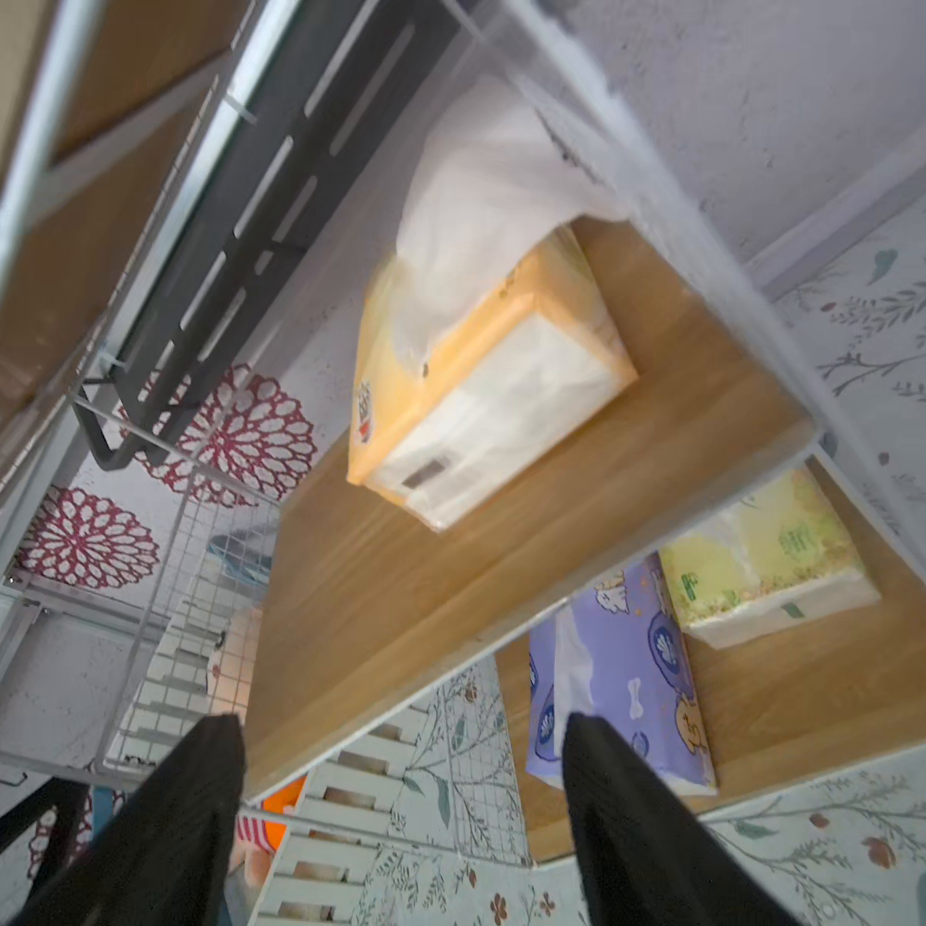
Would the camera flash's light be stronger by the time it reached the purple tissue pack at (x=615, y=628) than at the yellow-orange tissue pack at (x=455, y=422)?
no
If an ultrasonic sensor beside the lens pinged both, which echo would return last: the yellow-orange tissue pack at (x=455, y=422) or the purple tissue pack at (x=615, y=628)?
the purple tissue pack
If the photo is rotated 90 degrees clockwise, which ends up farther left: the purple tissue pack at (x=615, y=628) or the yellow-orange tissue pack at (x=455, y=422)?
the purple tissue pack
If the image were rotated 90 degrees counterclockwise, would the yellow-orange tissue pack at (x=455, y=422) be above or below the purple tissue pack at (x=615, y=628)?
below
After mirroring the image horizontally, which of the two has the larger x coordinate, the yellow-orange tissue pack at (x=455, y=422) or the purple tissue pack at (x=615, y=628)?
the yellow-orange tissue pack
